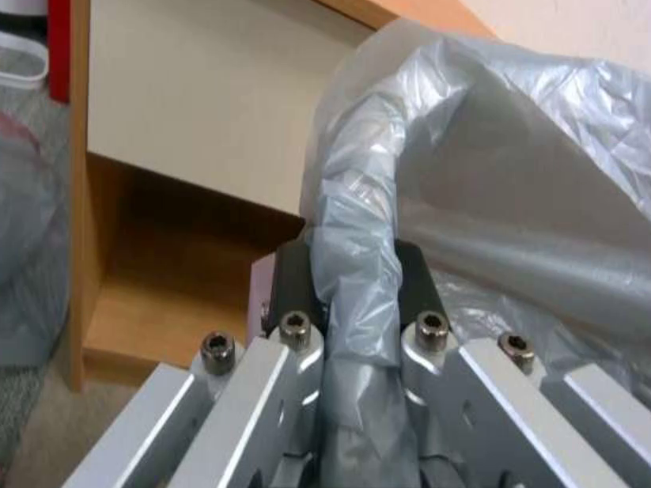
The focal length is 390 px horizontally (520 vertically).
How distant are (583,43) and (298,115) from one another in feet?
2.04

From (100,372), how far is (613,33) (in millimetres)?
881

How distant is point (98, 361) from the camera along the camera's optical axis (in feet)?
1.45

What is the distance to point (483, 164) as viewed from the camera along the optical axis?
165mm

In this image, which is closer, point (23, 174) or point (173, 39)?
point (173, 39)

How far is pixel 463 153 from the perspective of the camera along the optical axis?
16.4 centimetres

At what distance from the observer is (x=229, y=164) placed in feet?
1.07

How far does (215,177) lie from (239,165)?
0.073ft

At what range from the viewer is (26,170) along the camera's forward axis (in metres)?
0.44

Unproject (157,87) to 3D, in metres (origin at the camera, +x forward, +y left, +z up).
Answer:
(0.283, 0.125, 0.088)

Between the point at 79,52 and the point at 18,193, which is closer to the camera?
the point at 79,52

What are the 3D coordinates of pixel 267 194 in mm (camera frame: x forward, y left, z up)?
(346, 52, 34)

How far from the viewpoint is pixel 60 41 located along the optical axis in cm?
69.6

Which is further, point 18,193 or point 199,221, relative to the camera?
point 199,221

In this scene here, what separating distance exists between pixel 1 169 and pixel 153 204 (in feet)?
0.70

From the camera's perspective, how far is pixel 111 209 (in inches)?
17.66

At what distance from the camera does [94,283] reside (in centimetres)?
43.0
